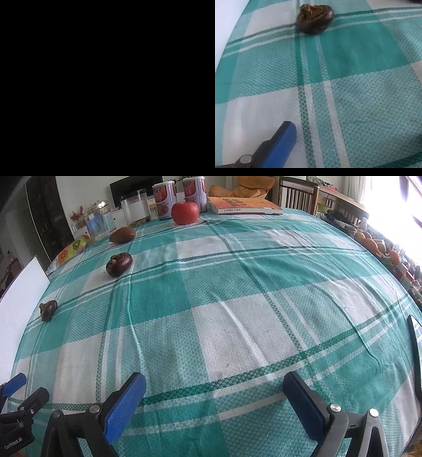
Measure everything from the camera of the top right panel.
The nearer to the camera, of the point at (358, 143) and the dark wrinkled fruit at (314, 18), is the point at (358, 143).
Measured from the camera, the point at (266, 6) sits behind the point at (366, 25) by 7.6 cm.
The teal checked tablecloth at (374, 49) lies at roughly 15.1 cm from the camera.
